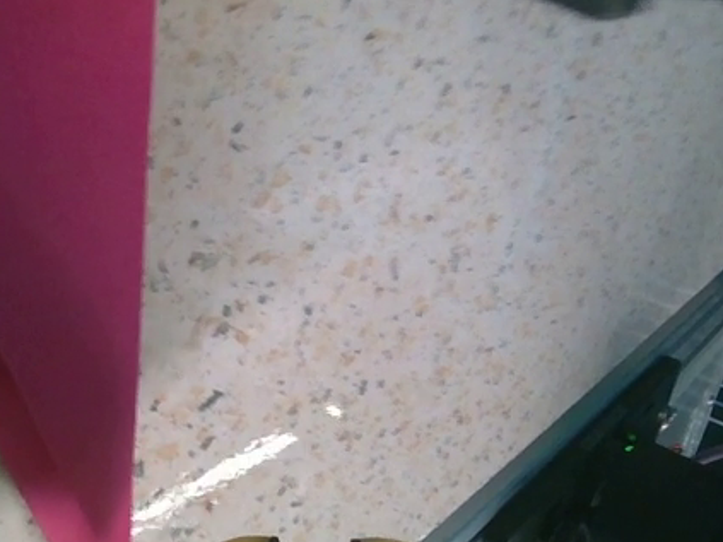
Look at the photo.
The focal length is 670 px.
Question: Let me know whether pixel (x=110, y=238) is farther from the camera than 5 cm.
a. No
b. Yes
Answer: b

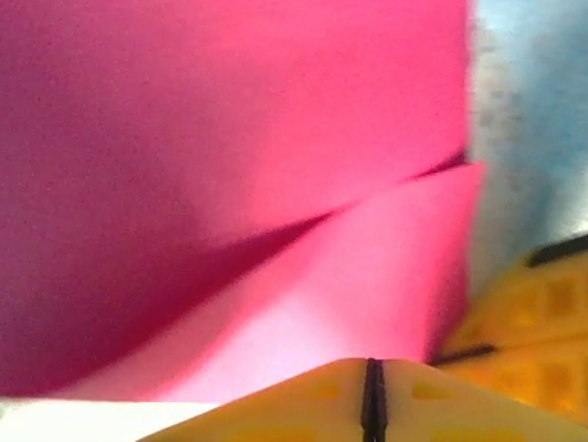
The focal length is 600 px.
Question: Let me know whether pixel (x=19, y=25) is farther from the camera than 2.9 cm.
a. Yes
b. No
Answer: a

